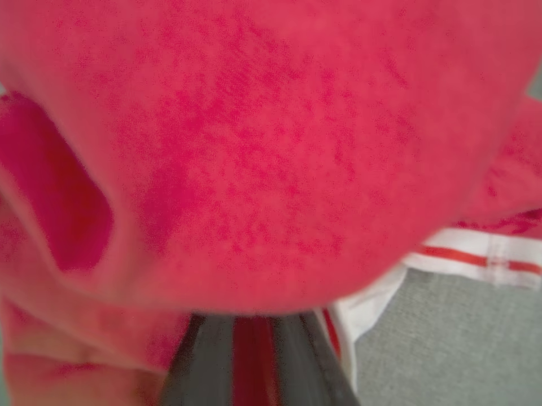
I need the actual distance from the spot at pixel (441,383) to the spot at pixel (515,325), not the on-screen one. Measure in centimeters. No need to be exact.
5 cm
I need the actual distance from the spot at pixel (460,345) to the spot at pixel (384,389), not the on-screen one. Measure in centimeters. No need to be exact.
4 cm
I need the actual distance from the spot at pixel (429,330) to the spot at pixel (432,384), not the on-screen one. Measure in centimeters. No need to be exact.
2 cm
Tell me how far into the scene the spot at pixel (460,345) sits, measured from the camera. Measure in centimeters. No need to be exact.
13 cm
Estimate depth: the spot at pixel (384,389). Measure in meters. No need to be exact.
0.12 m
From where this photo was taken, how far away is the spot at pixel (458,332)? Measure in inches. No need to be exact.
5 in
